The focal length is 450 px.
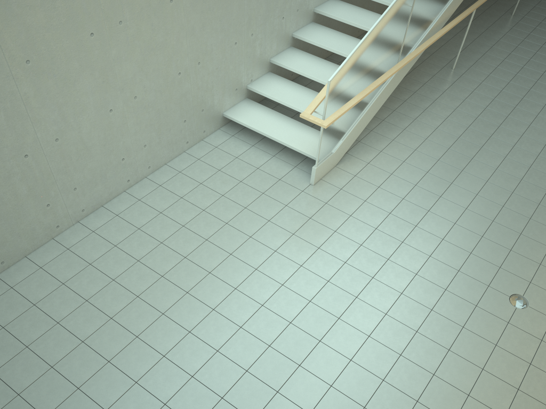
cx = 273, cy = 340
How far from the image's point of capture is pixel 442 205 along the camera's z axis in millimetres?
5183

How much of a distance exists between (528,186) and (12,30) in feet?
17.9

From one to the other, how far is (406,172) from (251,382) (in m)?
3.44

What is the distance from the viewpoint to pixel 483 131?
20.0 feet

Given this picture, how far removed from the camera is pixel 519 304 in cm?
442

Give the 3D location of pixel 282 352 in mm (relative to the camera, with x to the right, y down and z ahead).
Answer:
(86, 113, 3958)

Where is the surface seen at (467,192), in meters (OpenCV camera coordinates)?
(2.29, -1.74, 5.34)

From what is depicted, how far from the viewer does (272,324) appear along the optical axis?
13.5 feet

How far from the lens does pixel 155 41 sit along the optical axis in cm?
434

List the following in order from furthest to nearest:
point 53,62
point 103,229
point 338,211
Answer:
point 338,211 > point 103,229 > point 53,62

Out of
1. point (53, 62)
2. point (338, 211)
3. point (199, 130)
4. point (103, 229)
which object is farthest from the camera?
point (199, 130)

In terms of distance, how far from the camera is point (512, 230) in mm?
5013

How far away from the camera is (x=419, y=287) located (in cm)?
447

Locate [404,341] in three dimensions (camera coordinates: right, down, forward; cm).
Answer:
(119, 2, 410)

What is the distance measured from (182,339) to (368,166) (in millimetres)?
3269

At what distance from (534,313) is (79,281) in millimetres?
4350

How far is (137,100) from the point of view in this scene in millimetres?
4537

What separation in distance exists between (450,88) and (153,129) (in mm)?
4526

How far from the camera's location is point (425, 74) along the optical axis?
689cm

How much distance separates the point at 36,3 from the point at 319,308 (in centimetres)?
322

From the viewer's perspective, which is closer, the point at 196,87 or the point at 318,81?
the point at 196,87

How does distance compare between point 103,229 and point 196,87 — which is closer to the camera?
point 103,229

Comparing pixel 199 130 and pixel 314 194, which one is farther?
pixel 199 130
